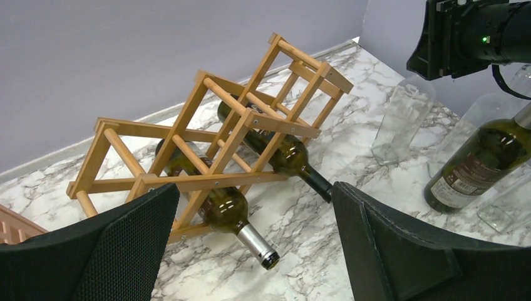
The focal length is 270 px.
Hey, the gripper's getting a bit close to the wooden wine rack at pixel (x=319, y=81) — which way should it scoot sideways to line up?
[A] right
[B] left
Answer: A
Could you work out how the wooden wine rack at pixel (x=319, y=81) must move to reach the label at pixel (x=459, y=187), in terms of the camera's left/right, up/down and forward/back?
[A] right by 24 centimeters / up by 17 centimeters / forward by 3 centimeters
[B] left by 24 centimeters / down by 17 centimeters / forward by 3 centimeters
[C] left by 24 centimeters / up by 17 centimeters / forward by 3 centimeters
[D] right by 24 centimeters / down by 17 centimeters / forward by 3 centimeters
Answer: D
What horizontal direction, left or right, takes the wooden wine rack at pixel (x=319, y=81) to the wine bottle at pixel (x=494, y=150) in this picture?
[A] left
[B] right
Answer: B
When the wine bottle is moved to the wooden wine rack at pixel (x=319, y=81), is the motion up or down in the image?
[A] down
[B] up
Answer: B
